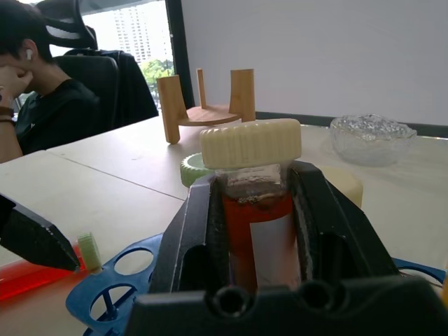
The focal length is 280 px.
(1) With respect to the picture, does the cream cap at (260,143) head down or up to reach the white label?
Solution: down
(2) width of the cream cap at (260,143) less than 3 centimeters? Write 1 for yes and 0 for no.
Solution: 1
